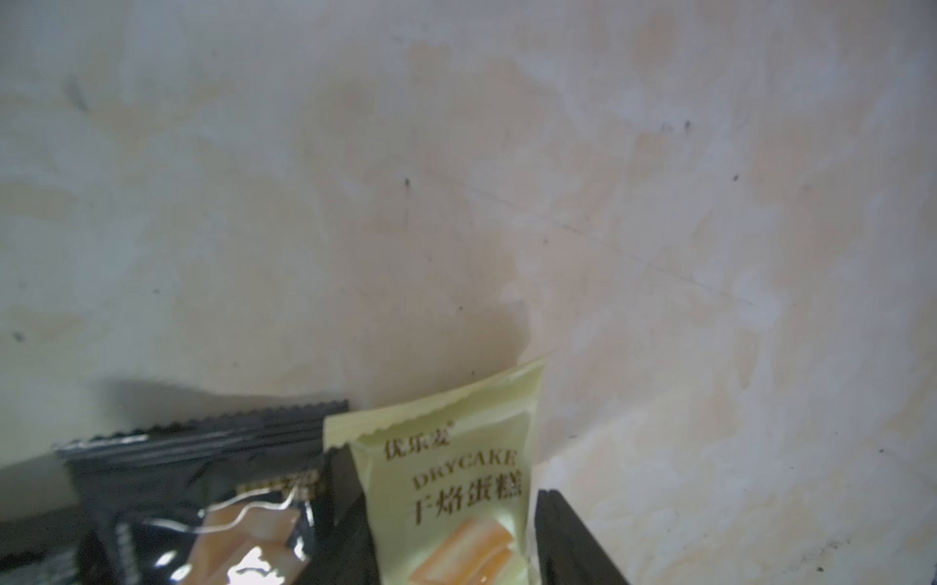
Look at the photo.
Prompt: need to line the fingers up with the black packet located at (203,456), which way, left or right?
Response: left

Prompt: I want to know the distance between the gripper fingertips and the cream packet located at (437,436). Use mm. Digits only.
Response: 30

